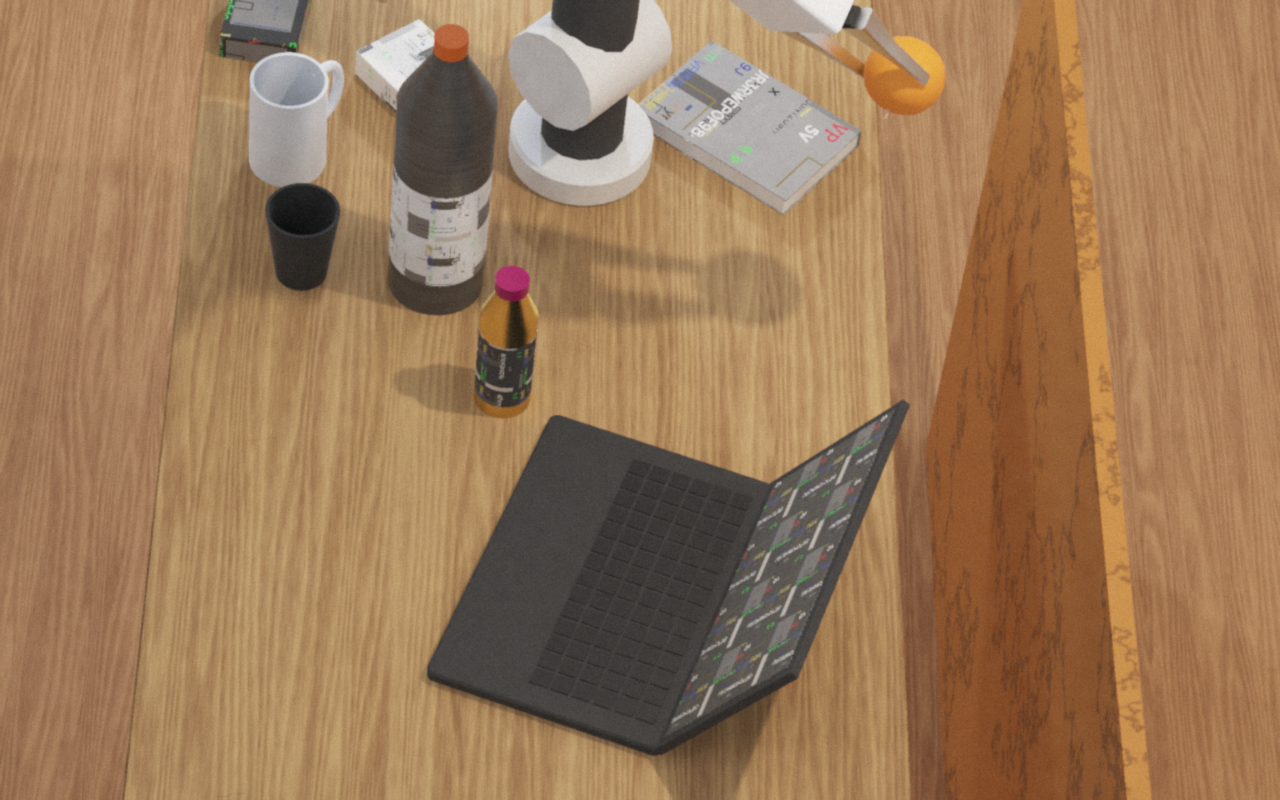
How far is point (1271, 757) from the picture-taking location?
13.916 feet

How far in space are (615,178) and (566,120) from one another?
0.089 meters

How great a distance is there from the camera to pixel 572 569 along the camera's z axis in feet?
11.090

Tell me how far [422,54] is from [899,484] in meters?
0.962

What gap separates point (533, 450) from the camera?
11.366ft

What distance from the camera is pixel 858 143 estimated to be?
375.0 cm

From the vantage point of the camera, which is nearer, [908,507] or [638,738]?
[638,738]

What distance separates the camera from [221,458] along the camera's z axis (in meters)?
3.442

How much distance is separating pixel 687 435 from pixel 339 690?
419 mm

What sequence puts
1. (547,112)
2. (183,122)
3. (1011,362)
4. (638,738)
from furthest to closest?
(183,122)
(1011,362)
(547,112)
(638,738)

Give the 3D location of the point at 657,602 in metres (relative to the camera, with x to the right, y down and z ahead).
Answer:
(0.015, 0.173, 3.364)

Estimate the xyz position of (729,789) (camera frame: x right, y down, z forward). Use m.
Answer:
(0.074, 0.323, 3.261)

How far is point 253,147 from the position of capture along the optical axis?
11.946 feet

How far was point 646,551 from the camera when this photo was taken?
11.154 ft

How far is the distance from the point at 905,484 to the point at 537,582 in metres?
1.146

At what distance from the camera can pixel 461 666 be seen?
10.839 ft

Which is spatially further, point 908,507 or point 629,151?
point 908,507
